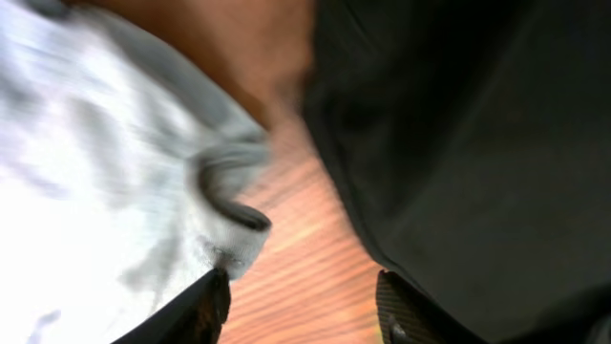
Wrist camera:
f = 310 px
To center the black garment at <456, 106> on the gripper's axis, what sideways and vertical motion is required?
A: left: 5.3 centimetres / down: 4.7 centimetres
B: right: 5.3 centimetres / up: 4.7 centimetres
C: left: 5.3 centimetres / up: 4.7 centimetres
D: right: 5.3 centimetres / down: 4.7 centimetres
B
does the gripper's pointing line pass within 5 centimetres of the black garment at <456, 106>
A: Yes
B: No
B
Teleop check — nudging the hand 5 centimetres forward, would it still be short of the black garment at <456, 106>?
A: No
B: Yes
A
